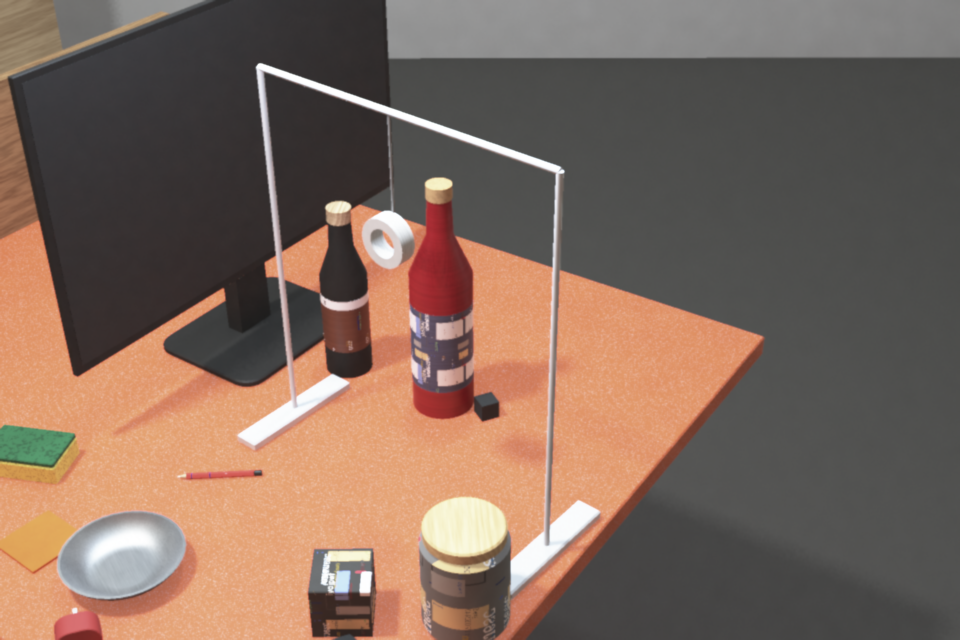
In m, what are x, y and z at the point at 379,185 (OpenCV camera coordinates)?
(-0.145, -0.194, 1.809)

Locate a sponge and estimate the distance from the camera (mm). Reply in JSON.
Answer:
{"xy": [36, 453], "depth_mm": 1430}

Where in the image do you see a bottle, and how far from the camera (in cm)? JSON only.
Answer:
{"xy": [344, 299], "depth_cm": 153.8}

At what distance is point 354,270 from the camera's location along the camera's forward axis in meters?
1.529

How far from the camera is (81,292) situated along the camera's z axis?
1399 millimetres

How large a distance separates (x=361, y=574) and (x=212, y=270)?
51.3 centimetres

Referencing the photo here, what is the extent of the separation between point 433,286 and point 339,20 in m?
0.418

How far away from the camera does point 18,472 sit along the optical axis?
1431 mm

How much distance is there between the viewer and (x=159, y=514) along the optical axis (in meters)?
1.349

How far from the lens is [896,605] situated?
2.303m

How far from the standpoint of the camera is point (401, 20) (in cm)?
448.3

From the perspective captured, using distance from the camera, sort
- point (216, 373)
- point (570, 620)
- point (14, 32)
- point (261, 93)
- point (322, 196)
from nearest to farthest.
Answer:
1. point (261, 93)
2. point (216, 373)
3. point (322, 196)
4. point (570, 620)
5. point (14, 32)

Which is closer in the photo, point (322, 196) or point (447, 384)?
point (447, 384)

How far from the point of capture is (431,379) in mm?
1502

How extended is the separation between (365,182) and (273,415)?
414 millimetres

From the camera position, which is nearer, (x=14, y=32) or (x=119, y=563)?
(x=119, y=563)

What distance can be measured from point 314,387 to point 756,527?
122.6 centimetres

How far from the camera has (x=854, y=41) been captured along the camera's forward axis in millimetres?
4525

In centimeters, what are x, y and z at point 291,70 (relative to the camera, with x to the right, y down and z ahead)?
(-23.6, -31.3, 157.4)
